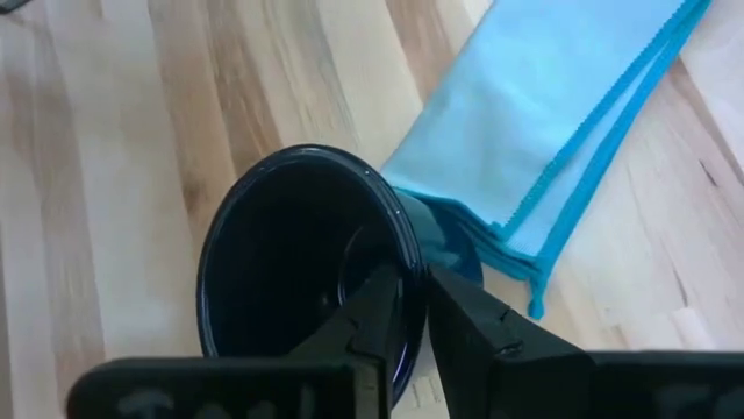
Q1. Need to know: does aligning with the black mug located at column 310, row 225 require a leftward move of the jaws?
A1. Yes

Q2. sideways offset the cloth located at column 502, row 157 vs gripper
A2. Right 5.7cm

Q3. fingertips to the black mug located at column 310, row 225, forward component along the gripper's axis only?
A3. 5.6cm

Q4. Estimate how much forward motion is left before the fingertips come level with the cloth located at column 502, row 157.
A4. 9.8cm

